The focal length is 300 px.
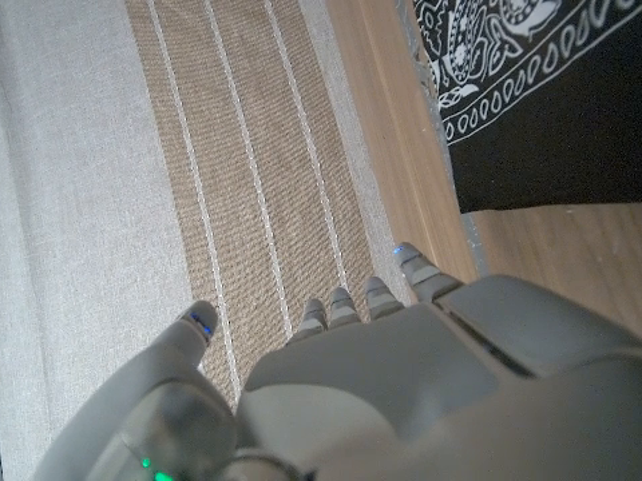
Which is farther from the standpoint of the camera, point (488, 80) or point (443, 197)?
point (443, 197)

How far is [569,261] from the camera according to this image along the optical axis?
170mm

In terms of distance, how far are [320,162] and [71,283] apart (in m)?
0.52

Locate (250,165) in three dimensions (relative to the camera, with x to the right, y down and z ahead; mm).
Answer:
(-130, -125, 530)

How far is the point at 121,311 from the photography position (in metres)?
0.51

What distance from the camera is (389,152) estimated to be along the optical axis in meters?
0.41

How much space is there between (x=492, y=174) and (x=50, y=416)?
29.95 inches

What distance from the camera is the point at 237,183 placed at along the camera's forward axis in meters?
0.53

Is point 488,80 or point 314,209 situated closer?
point 488,80

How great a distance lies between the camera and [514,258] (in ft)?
0.70

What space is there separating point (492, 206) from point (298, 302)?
13.85 inches

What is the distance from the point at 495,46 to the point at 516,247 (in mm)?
110

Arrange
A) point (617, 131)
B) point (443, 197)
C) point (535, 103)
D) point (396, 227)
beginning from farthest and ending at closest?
point (396, 227) > point (443, 197) > point (535, 103) > point (617, 131)

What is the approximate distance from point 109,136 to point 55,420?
50.7 cm

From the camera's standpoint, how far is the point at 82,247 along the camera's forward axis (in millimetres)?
527

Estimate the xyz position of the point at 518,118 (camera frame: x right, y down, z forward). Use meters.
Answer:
(0.100, -0.058, 0.171)

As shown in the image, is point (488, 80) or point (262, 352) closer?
point (488, 80)

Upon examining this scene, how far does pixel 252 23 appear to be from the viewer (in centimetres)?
54.8

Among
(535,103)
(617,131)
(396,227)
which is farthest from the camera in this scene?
(396,227)

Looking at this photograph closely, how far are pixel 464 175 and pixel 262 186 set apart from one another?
36.9cm

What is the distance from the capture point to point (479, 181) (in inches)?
8.30

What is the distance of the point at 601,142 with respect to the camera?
13.3 centimetres

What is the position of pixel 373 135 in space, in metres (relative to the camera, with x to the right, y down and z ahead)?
(0.075, -0.143, 0.461)
